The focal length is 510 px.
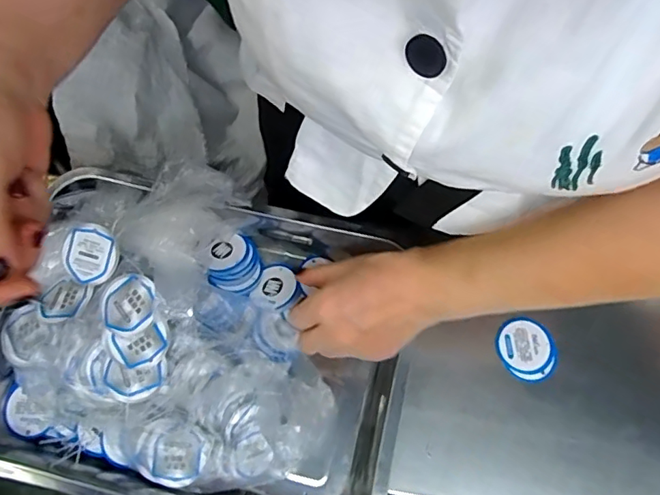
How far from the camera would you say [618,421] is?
0.440m

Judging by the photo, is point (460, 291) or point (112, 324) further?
point (112, 324)

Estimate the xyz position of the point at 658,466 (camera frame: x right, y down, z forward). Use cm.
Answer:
(27.4, 18.2, 42.6)

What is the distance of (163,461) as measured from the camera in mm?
397

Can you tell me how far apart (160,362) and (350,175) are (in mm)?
206

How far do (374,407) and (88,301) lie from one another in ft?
0.810

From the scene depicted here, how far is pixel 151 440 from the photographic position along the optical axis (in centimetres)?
39.7

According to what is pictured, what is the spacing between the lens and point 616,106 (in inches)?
7.16

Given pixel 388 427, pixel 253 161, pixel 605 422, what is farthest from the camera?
pixel 253 161

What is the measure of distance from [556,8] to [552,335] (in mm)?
358

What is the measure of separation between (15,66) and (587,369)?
474 millimetres

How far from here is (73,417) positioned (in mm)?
417

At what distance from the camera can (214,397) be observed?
15.83 inches

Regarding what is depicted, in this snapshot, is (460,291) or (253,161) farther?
(253,161)

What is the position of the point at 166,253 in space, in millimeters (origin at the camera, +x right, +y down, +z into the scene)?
(-121, 4, 377)

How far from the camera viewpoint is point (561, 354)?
0.456 meters

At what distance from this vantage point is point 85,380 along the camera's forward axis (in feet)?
1.289

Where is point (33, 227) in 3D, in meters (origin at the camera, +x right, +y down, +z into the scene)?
(-0.135, -0.009, 0.232)

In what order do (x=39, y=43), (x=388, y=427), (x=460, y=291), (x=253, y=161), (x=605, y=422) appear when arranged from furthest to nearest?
1. (x=253, y=161)
2. (x=605, y=422)
3. (x=388, y=427)
4. (x=460, y=291)
5. (x=39, y=43)

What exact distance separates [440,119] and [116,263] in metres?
0.300

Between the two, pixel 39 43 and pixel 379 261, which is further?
pixel 379 261

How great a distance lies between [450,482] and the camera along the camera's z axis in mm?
425

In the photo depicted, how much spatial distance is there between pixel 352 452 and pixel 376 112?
31.1 centimetres
